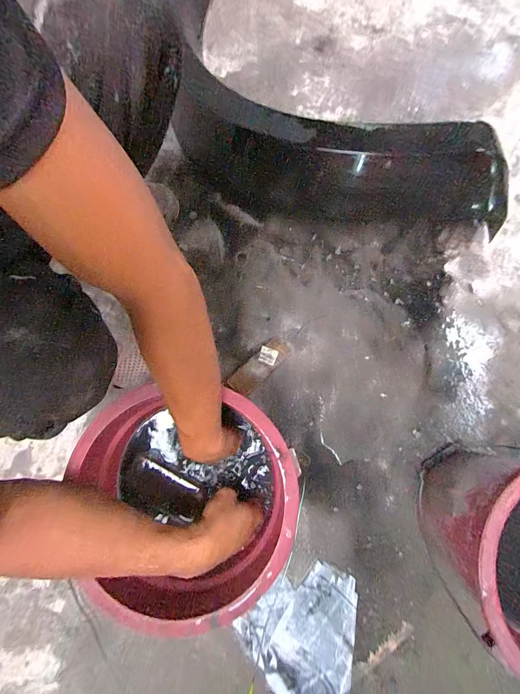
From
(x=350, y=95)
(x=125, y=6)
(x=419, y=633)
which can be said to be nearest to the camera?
(x=125, y=6)

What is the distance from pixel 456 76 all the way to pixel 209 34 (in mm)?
634

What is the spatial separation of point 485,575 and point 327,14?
46.92 inches

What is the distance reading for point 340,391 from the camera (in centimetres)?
58.1

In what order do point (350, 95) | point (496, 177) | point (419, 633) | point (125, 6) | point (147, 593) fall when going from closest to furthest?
point (125, 6)
point (147, 593)
point (496, 177)
point (419, 633)
point (350, 95)

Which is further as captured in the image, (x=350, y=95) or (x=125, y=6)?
(x=350, y=95)

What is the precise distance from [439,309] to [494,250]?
191mm

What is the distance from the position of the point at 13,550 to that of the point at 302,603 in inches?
18.95

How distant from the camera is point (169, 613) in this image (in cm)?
33.2

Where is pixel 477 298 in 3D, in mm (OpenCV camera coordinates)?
(453, -100, 609)

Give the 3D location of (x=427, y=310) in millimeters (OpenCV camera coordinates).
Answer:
(347, -75, 607)

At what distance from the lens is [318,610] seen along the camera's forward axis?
1.728 feet

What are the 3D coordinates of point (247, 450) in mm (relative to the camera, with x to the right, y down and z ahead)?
(-19, 156, 440)

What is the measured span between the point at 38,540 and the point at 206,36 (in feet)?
3.637

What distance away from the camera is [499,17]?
74.4 cm

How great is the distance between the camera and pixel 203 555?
323mm

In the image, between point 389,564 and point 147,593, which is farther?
point 389,564

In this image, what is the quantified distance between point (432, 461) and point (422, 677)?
36.0cm

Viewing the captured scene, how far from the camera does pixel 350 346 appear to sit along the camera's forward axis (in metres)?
0.592

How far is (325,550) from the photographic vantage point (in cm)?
53.6

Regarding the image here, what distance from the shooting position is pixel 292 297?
61.0 cm

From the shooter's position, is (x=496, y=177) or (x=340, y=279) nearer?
(x=496, y=177)

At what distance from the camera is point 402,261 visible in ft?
2.039
